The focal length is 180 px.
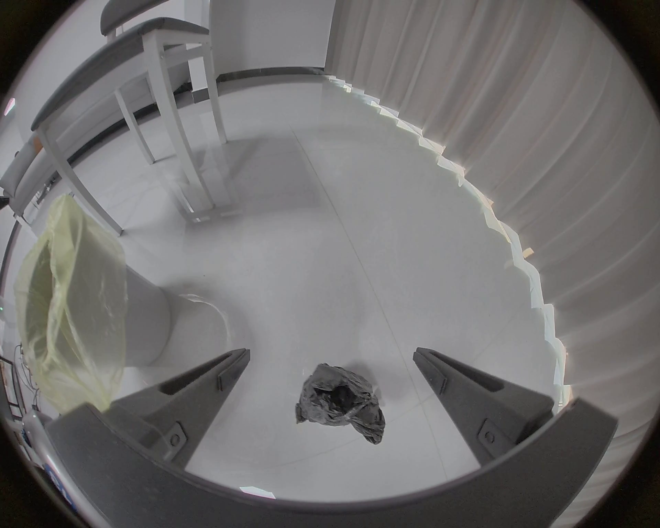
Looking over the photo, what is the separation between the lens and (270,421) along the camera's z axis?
233 millimetres

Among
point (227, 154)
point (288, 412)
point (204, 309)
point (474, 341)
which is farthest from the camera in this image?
point (227, 154)

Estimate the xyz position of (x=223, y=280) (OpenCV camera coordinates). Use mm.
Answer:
(-220, 34, 334)

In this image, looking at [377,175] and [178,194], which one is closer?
[178,194]

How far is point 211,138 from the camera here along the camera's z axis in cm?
56.8

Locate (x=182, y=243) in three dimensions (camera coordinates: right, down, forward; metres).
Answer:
(-0.355, -0.049, 0.354)

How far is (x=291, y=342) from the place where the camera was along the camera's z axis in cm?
30.3

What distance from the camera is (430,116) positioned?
69.1 cm

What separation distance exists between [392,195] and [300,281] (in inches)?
15.61

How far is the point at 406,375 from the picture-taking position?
30.0cm

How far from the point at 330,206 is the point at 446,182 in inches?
21.95

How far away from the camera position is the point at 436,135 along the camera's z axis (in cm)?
72.7

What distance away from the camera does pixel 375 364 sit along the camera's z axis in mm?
305

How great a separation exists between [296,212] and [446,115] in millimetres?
912

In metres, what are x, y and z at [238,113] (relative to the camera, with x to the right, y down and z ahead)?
(-0.486, -0.799, 0.702)

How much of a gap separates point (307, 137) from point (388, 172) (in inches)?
13.78

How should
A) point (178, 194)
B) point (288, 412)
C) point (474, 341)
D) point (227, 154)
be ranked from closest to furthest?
point (288, 412)
point (474, 341)
point (178, 194)
point (227, 154)

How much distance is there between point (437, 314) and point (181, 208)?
718 mm

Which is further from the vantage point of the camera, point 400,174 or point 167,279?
point 400,174

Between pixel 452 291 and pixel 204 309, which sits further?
pixel 452 291

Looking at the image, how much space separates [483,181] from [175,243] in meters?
1.107

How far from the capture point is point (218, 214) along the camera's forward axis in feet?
1.325

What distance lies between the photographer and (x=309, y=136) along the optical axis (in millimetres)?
628
